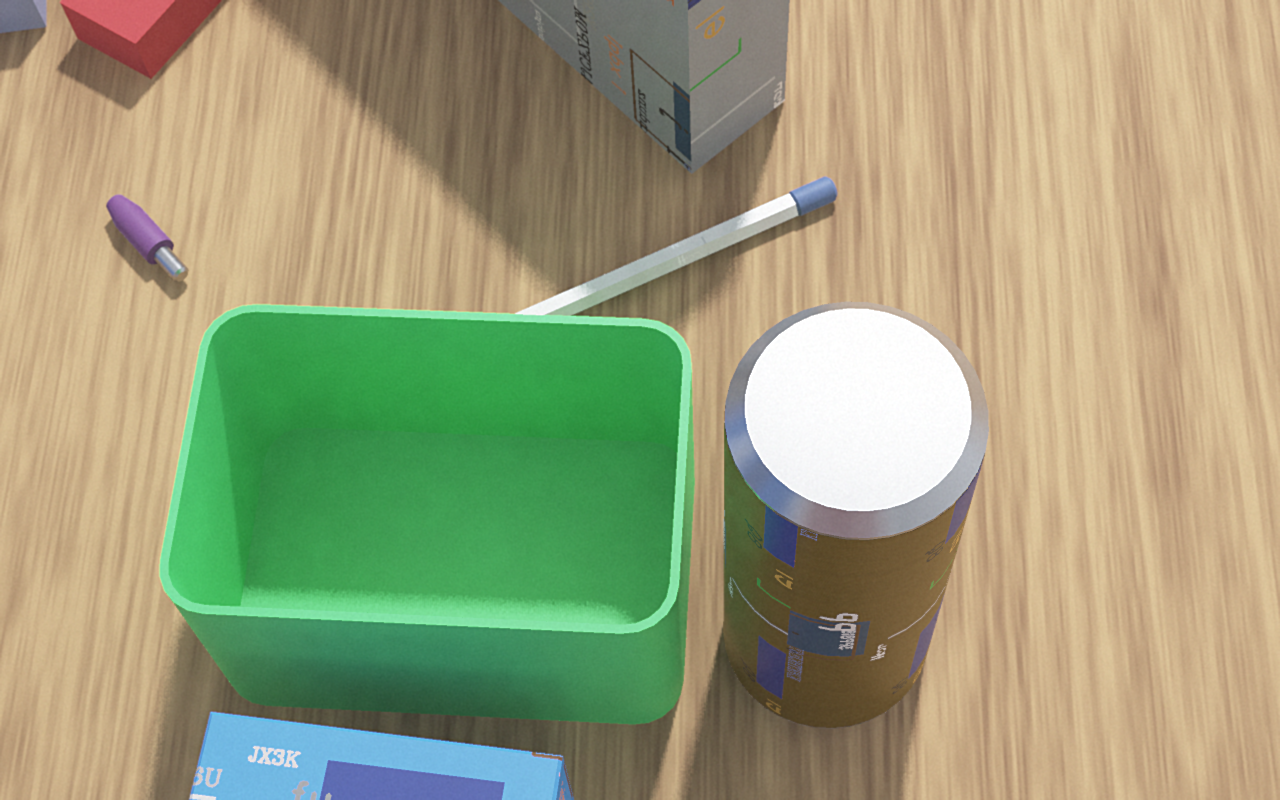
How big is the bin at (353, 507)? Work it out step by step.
Real size ~ 12.3 cm
Edge pixels: (171, 498), (692, 524)
Apparent size = sqrt((692 - 171)**2 + (524 - 498)**2) = 522 px
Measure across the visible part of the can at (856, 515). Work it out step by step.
Real size ~ 5.2 cm
Edge pixels: (724, 514), (966, 516)
Apparent size = sqrt((966 - 724)**2 + (516 - 514)**2) = 242 px
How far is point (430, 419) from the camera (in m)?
0.526
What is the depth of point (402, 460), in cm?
53.0
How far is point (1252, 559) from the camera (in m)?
0.512
